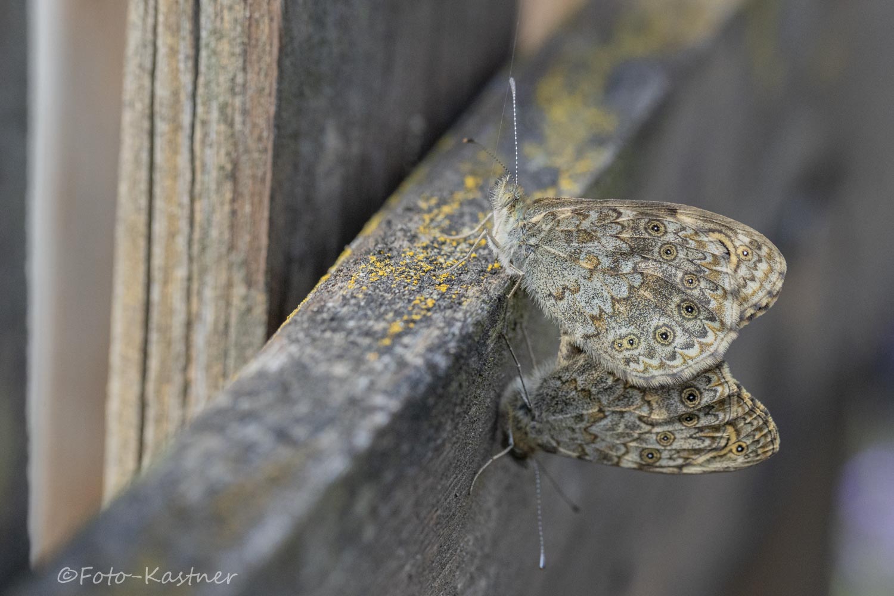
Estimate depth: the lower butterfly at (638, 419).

About 10.4cm.

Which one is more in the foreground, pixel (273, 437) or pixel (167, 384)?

Pixel (273, 437) sits closer.

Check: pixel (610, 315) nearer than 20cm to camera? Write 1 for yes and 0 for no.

1

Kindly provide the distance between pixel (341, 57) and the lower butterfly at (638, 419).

Roughly 3.9cm.

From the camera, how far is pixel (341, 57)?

The depth is 9.8cm.

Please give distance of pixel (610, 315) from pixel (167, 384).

approx 4.4cm

